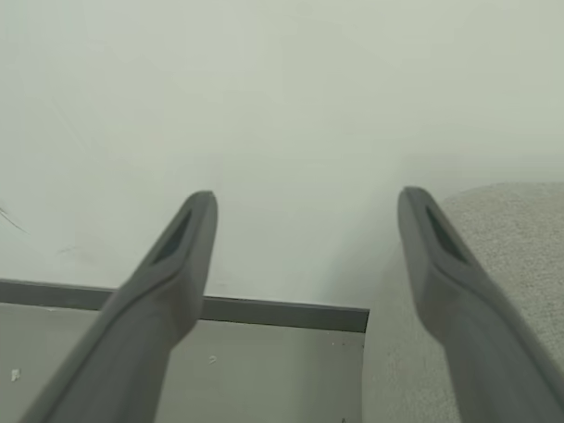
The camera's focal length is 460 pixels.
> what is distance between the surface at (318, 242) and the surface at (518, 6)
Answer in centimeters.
It comes to 29.9 centimeters.
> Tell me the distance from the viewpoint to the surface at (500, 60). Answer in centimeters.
Looks like 36.7 centimeters.
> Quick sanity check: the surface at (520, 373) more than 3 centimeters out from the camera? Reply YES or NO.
YES.
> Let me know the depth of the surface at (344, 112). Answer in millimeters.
Approximately 414 millimeters.
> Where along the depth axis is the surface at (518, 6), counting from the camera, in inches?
Approximately 13.3 inches.
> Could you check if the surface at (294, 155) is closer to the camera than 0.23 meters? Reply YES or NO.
NO.
